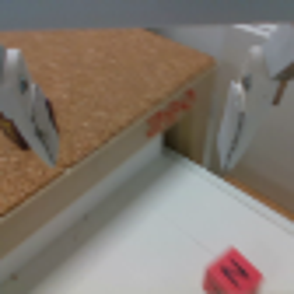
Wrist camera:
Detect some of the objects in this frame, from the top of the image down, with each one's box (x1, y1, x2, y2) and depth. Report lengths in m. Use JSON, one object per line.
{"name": "cork-topped wooden box", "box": [0, 28, 214, 256], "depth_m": 0.370}
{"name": "red letter cube", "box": [203, 248, 262, 294], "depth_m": 0.311}

